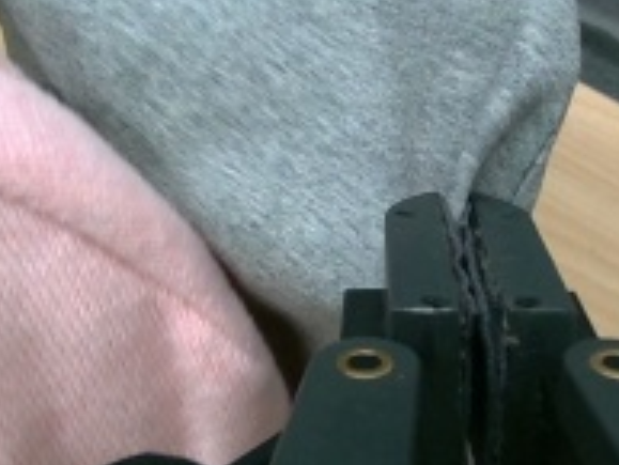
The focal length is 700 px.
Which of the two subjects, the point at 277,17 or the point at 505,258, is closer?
the point at 505,258

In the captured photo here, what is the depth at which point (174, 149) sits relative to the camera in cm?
15.8

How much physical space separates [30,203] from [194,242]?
2.9 cm

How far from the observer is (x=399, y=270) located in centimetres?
8.7

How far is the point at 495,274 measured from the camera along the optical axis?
84 mm

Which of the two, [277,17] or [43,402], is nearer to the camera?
[43,402]

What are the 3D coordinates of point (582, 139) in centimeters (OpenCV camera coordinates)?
(14.9, -5.1, 36.3)

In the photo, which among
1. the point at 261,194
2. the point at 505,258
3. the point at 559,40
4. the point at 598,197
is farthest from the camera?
the point at 598,197

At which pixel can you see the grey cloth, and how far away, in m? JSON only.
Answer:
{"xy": [277, 30], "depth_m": 0.156}

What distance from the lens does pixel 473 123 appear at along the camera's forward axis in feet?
0.400

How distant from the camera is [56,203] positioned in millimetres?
120

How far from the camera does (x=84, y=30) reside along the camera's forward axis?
0.546ft

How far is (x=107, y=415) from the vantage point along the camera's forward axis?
12.5cm

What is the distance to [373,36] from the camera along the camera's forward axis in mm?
146

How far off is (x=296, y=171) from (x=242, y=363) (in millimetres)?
40

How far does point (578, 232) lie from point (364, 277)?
0.228 m

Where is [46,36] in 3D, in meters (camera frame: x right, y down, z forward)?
(-0.061, -0.046, 0.171)
